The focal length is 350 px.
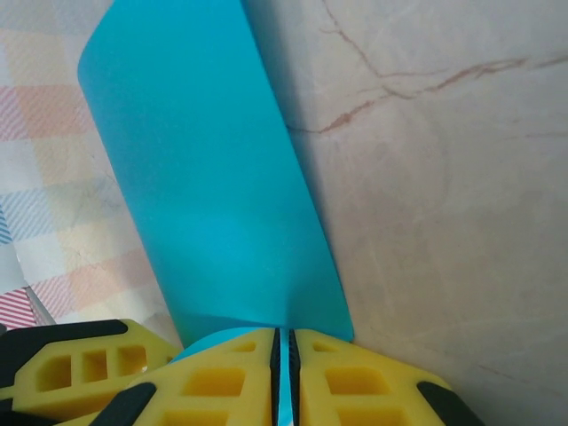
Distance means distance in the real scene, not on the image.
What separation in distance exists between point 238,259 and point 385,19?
67 mm

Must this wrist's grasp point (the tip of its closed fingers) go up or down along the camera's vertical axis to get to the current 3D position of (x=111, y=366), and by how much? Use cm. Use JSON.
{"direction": "down", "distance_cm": 1.9}

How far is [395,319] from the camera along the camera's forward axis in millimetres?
70

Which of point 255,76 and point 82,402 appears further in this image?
point 82,402

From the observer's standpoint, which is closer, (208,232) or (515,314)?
(515,314)

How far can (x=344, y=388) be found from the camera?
7.0 centimetres

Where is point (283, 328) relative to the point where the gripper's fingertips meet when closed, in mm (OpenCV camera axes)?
(0, -4, 3)

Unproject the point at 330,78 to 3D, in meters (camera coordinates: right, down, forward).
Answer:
(0.010, -0.026, 0.066)

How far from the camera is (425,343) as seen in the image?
0.066 m

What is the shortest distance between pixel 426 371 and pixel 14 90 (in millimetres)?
323

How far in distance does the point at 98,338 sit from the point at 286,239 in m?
0.090

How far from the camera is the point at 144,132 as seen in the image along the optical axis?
11.0 cm

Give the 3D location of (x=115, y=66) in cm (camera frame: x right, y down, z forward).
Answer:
(-5.1, -4.6, 10.7)

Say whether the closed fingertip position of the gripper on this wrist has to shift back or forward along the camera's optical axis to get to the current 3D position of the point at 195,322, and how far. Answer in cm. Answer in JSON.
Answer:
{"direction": "forward", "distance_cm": 4.0}

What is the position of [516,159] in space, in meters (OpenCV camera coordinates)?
(0.033, -0.008, 0.048)

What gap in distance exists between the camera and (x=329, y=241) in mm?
77

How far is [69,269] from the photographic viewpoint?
0.293m

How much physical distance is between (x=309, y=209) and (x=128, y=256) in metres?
0.132

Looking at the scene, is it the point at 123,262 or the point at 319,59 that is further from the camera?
the point at 123,262

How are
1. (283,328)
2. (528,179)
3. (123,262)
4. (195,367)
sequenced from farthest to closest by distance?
1. (123,262)
2. (283,328)
3. (195,367)
4. (528,179)

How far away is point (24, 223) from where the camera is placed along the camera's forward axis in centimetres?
41.6

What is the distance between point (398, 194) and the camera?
0.204 ft

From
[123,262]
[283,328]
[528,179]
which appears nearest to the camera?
[528,179]

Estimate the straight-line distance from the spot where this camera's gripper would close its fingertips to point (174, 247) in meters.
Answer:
0.054

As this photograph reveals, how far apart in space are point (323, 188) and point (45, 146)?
0.240 metres

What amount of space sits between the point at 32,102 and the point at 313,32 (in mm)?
243

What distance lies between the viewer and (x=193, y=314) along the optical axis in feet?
0.429
